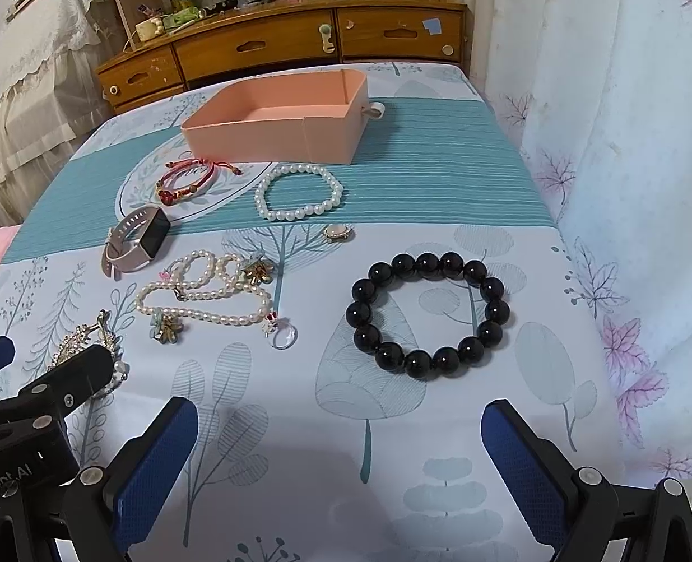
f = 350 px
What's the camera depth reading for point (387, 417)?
16.7 cm

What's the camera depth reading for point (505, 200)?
25.8 cm

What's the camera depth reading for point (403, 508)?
13.8 cm

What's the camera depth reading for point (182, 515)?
13.8 cm

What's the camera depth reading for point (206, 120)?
33.9 cm

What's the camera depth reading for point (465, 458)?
14.9 cm

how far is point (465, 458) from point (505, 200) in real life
20.2 cm

